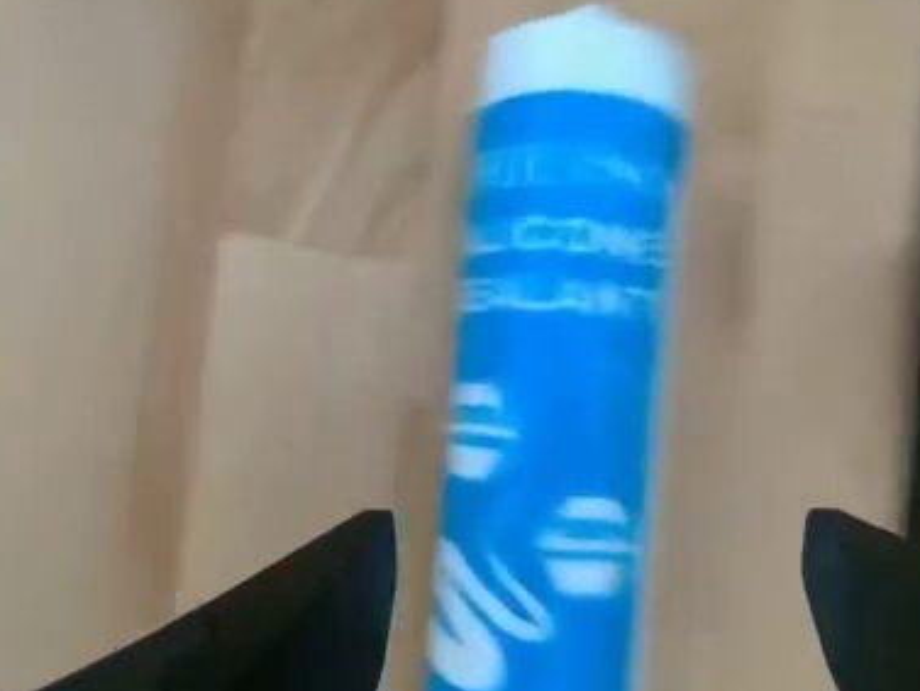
The axial distance from the jaws to the tube is 2.1 inches.
Lining up the fingers on the tube means moving them 0.3 inches to the left and 0.3 inches up.
